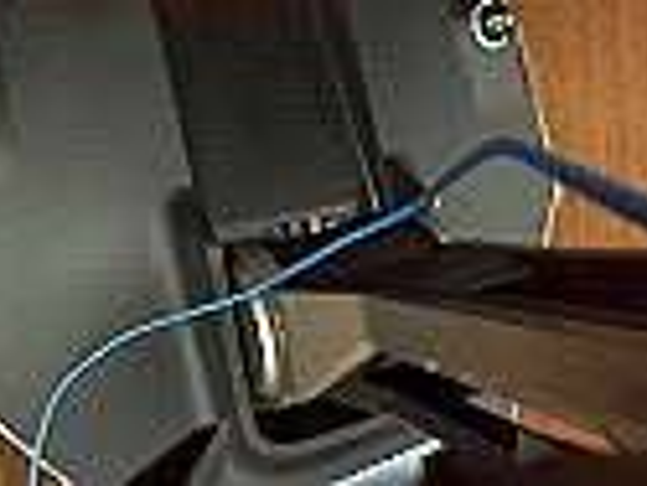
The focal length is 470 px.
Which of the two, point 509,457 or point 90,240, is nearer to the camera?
point 509,457

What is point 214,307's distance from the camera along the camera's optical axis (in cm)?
31.9

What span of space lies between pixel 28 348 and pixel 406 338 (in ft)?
0.91

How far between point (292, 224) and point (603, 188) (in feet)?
1.11

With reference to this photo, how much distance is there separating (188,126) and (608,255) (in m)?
0.34

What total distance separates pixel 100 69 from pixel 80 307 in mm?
191

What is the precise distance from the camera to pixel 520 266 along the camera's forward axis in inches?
10.28

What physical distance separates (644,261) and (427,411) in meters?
0.12

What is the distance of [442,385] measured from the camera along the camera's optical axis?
9.55 inches

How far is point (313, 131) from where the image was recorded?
0.47m

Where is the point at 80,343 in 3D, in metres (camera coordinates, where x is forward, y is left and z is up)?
(0.339, 0.181, -0.075)

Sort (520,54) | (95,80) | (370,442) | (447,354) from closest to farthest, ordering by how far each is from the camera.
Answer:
(447,354)
(95,80)
(370,442)
(520,54)

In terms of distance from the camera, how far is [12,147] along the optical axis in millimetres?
337

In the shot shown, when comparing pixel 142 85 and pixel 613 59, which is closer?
pixel 142 85

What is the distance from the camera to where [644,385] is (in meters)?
0.13

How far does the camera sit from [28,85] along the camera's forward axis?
346 millimetres

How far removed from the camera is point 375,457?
1.381ft

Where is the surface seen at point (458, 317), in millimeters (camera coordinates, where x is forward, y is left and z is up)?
(184, -51, -29)

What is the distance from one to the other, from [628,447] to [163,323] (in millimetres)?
280

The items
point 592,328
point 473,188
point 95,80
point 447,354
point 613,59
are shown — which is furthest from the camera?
point 613,59

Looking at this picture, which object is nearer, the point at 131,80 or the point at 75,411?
the point at 75,411

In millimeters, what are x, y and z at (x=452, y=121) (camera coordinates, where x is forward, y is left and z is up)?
(511, -137, 130)

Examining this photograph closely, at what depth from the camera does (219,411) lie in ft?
1.19
